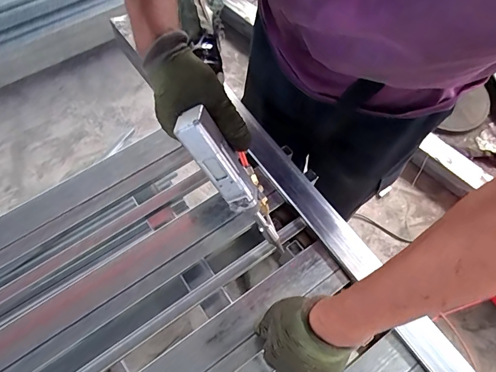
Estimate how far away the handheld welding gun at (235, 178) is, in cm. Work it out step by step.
Edge pixels: (181, 115), (282, 251)
Physical span ≈ 21.0 cm
Span in pixels = √((282 − 181)² + (251 − 115)²) = 169 px
Focal length ≈ 360 px
Depth = focal length × physical span / span in pixels = 360 × 21.0 / 169 = 44.7 cm
